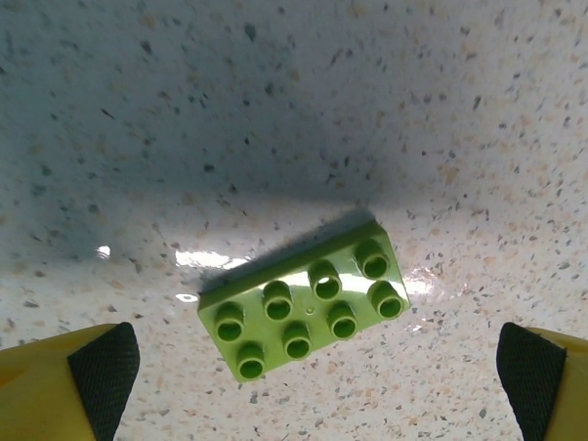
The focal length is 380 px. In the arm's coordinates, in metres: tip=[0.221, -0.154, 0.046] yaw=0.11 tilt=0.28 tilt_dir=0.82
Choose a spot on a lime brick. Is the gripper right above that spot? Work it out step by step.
Lime brick: at (305, 310)
Spot straight below the gripper: (299, 289)
Error right in the image ≈ 0.001 m
Error up in the image ≈ -0.007 m
Image right, in the arm's axes = (cos(yaw), sin(yaw)) = (cos(0.11), sin(0.11)) = (0.994, 0.110)
Image up, in the arm's axes = (-sin(yaw), cos(yaw)) = (-0.110, 0.994)
Move = error right · image right + error up · image up = 0.001 · (0.994, 0.110) + (-0.007) · (-0.110, 0.994) = (0.002, -0.007) m
New position = tip + move = (0.221, -0.154) + (0.002, -0.007) = (0.223, -0.161) m
Length of the move = √(0.002² + (-0.007)²) = 0.007 m
Lined up (within 0.02 m)? 0.007 < 0.02, so yes
